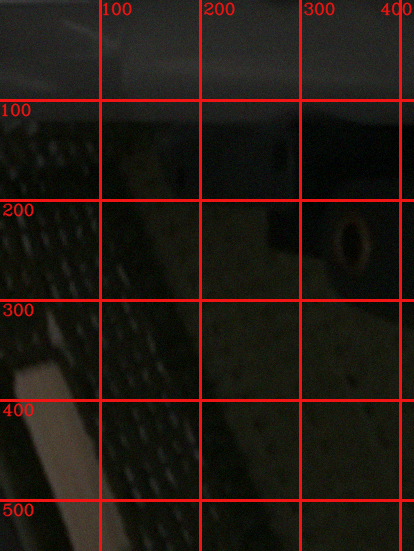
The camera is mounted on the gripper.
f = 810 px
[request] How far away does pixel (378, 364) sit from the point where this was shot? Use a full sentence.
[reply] From the lens, pixel (378, 364) is about 342 millimetres away.
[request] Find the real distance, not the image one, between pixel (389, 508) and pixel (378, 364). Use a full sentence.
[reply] Taking depth into account, pixel (389, 508) and pixel (378, 364) are 58 millimetres apart.
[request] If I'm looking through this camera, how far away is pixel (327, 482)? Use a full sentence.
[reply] Looking through the camera, pixel (327, 482) is about 362 millimetres away.
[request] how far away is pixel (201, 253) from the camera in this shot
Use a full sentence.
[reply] Along the camera's viewing axis, pixel (201, 253) is 384 millimetres out.
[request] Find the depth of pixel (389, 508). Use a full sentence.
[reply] The estimated depth of pixel (389, 508) from the camera is 347 millimetres.
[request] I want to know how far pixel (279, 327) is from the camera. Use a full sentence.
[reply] The image puts pixel (279, 327) at a depth of 366 millimetres.
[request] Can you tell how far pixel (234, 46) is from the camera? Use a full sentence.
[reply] Pixel (234, 46) sits 85 millimetres from the camera.
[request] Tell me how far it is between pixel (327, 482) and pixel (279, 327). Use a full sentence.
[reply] The distance separating pixel (327, 482) and pixel (279, 327) is roughly 68 millimetres.
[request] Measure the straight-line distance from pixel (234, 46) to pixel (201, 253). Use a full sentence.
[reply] The vector from pixel (234, 46) to pixel (201, 253) has a length of 299 millimetres.
